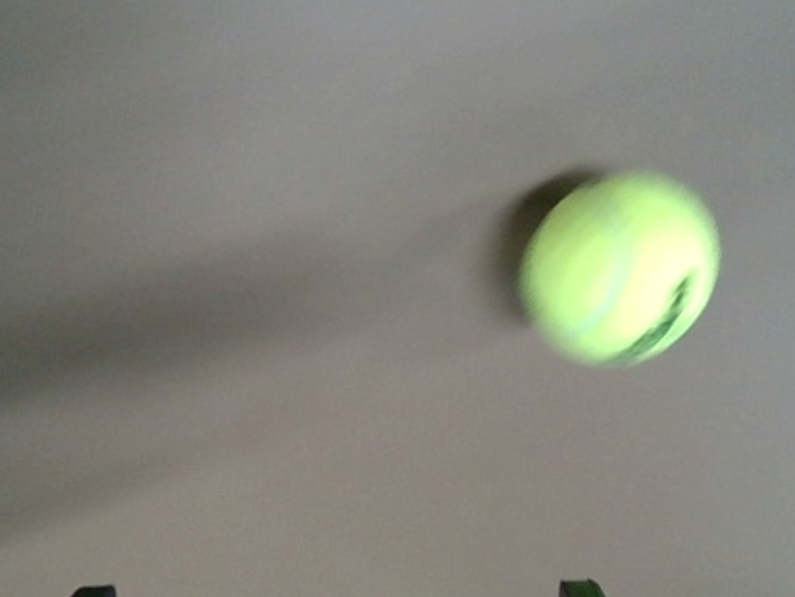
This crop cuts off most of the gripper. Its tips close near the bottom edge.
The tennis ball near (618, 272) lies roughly 15.1cm from the fingertips.
